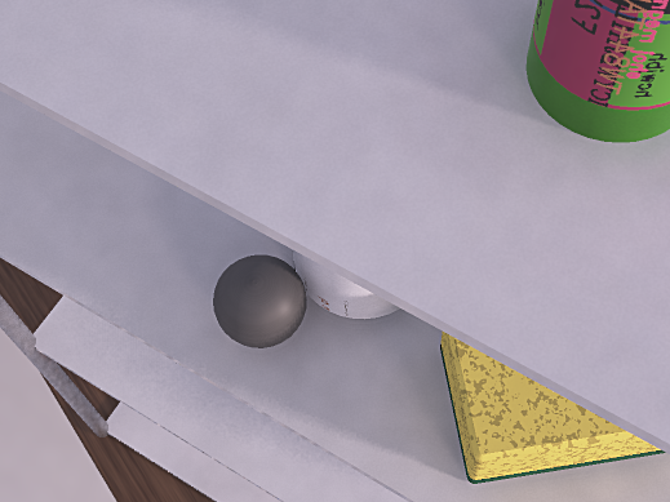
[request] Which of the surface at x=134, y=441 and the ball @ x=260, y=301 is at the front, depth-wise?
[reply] Between the surface at x=134, y=441 and the ball @ x=260, y=301, the lens is nearest to the ball @ x=260, y=301.
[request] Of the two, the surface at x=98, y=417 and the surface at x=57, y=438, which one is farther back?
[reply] Depth comparison of the surface at x=98, y=417 and the surface at x=57, y=438: the farther is the surface at x=57, y=438.
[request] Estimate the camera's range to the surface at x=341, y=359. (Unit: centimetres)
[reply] Measured from the camera, the surface at x=341, y=359 is 44.9 cm away.
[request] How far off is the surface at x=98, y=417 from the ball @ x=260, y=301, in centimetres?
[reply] A straight line from the ball @ x=260, y=301 to the surface at x=98, y=417 would be 44.3 cm long.
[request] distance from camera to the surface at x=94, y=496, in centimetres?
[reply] The surface at x=94, y=496 lies at roughly 167.8 cm from the camera.
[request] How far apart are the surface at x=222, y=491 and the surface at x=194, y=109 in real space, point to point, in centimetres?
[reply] Measured in 3D, the distance from the surface at x=222, y=491 to the surface at x=194, y=109 is 59.8 cm.
